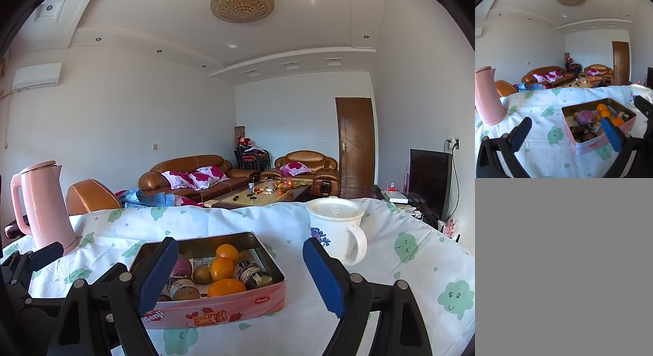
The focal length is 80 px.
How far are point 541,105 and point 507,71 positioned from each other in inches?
94.82

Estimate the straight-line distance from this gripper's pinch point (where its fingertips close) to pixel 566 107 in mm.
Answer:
138

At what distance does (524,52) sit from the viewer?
97.51 inches

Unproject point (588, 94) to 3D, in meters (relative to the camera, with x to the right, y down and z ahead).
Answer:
(0.109, 0.022, 0.355)

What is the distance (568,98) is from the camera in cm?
35.7

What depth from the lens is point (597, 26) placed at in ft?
9.709

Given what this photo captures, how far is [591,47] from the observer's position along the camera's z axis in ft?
12.504

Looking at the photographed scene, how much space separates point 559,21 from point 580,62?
2.399 m

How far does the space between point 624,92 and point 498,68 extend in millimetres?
2678

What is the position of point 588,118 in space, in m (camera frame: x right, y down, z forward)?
(0.065, 0.076, 0.204)

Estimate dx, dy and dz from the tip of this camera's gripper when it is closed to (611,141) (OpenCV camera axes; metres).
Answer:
(0.047, 0.013, -0.062)

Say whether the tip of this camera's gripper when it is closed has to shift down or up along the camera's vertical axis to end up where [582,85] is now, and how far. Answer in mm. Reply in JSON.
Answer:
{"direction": "up", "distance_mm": 126}

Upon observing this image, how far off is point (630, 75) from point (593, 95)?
4.362m

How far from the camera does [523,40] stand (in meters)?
2.327

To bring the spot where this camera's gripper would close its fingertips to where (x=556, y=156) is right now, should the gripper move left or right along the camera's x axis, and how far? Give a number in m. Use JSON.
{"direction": "left", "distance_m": 0.021}

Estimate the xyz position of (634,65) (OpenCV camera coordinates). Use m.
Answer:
(3.094, -1.095, 2.615)

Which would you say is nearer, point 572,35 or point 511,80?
point 511,80

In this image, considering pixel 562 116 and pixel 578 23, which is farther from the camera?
pixel 578 23

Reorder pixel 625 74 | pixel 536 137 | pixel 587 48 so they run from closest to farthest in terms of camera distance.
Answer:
1. pixel 536 137
2. pixel 625 74
3. pixel 587 48

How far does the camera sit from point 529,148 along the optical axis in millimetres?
157

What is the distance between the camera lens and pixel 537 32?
8.987 feet

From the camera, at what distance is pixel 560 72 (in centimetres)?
362.8

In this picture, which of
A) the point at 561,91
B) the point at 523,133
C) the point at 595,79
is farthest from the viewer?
the point at 595,79

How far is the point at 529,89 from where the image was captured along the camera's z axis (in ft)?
4.421

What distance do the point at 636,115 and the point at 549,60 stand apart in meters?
3.711

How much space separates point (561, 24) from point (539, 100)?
4.147 metres

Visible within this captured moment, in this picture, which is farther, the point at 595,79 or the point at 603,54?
the point at 603,54
